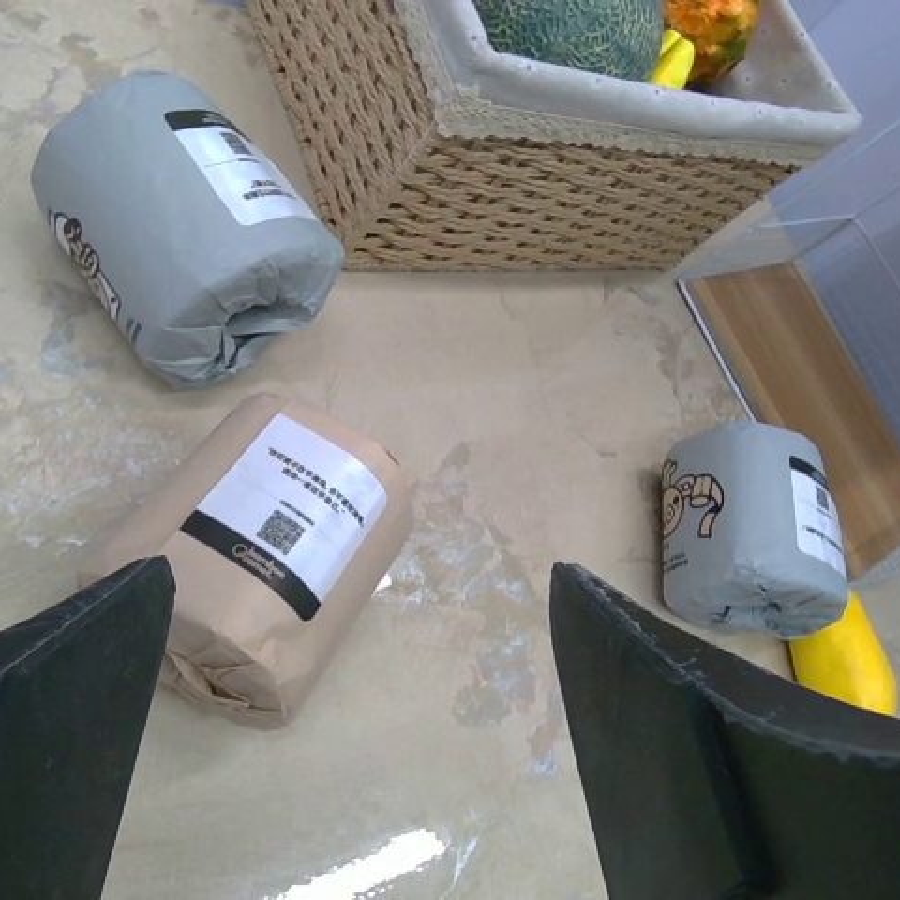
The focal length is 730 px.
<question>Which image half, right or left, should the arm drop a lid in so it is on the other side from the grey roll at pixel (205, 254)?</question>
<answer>right</answer>
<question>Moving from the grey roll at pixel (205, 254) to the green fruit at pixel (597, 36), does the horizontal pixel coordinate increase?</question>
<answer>yes</answer>
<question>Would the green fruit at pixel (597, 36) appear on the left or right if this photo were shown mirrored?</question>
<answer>left</answer>
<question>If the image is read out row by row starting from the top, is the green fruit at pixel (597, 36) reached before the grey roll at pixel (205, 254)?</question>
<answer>yes</answer>
